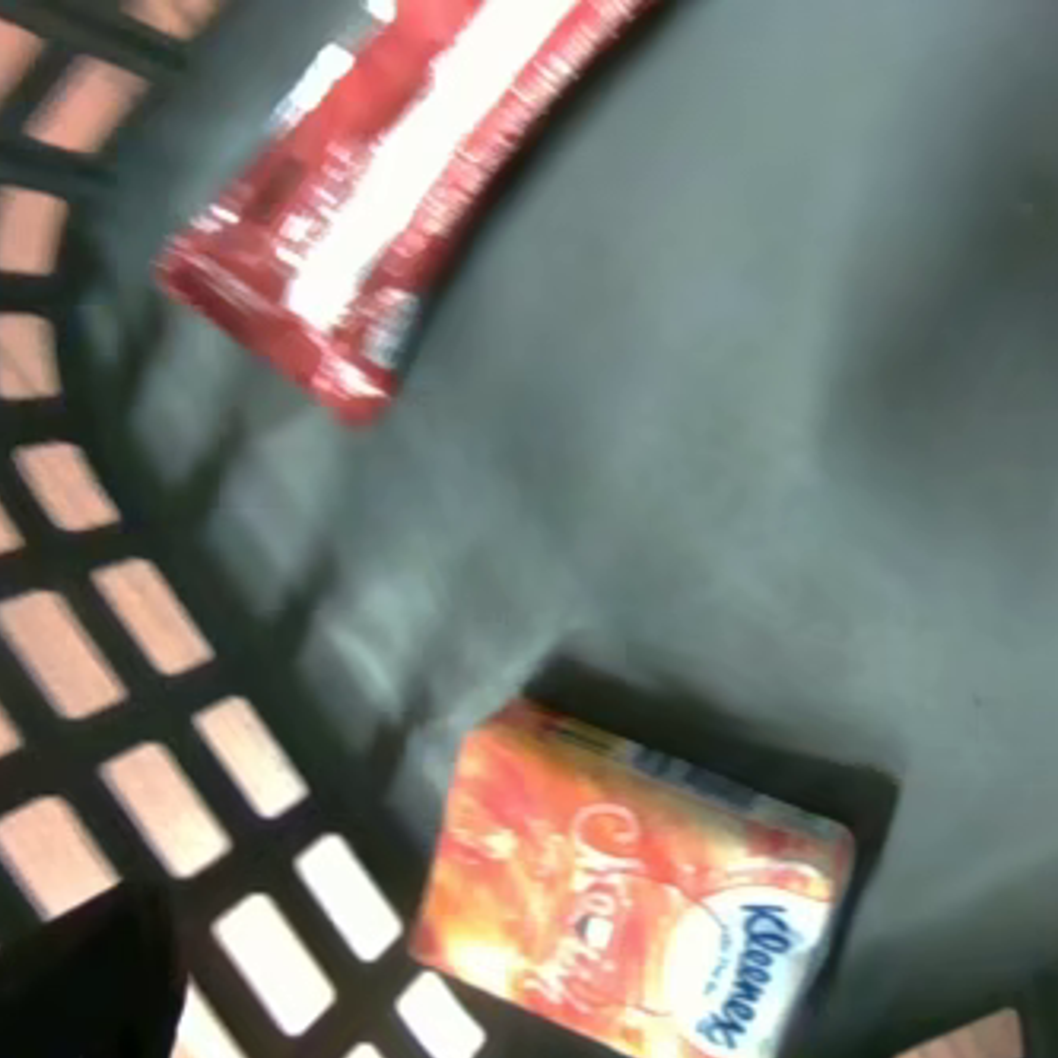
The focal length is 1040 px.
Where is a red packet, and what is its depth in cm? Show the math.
Position in the image: (637, 888)
Edges: (447, 826), (812, 975)
Apparent size = sqrt((812 - 447)^2 + (975 - 826)^2) = 394 px
Real size: about 7.1 cm
Distance from the camera = focal length * real size / apparent size = 1040 * 7.1 / 394 = 18.7 cm
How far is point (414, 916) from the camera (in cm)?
21.8
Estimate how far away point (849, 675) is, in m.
0.19
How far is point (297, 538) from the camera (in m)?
0.22
